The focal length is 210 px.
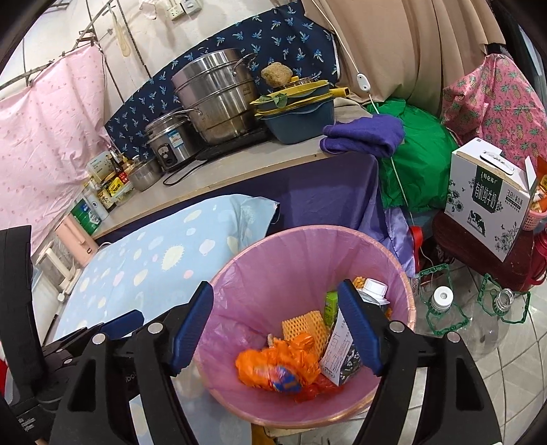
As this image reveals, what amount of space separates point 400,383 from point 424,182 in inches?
24.02

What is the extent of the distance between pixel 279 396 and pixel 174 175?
85.4 cm

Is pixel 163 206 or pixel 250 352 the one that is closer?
pixel 250 352

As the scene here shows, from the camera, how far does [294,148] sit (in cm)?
52.6

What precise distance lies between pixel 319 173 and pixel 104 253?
2.531 feet

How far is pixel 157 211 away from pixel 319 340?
1.935 feet

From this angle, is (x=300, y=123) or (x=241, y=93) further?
(x=241, y=93)

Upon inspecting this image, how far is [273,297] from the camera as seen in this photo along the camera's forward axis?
1.037ft

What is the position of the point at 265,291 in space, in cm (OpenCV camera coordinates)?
(-1.3, 10.4, 31.0)

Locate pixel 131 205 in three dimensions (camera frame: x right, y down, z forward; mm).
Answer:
(-618, -78, 783)

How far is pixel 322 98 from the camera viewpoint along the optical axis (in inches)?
18.32

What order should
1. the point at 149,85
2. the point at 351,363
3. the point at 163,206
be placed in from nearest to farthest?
1. the point at 351,363
2. the point at 163,206
3. the point at 149,85

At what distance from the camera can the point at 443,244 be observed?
0.49 metres

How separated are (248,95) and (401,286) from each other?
2.284 feet

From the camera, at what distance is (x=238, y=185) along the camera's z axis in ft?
1.86

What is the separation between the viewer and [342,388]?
184 millimetres

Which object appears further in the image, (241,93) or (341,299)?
(241,93)

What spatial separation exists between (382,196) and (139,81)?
1.44m

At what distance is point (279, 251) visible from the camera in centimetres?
30.1

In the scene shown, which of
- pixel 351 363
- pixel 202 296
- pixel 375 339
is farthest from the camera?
pixel 351 363

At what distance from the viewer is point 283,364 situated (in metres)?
0.21

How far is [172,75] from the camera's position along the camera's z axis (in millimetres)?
808

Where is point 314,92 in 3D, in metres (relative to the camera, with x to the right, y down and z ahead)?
(0.099, -0.321, 0.451)
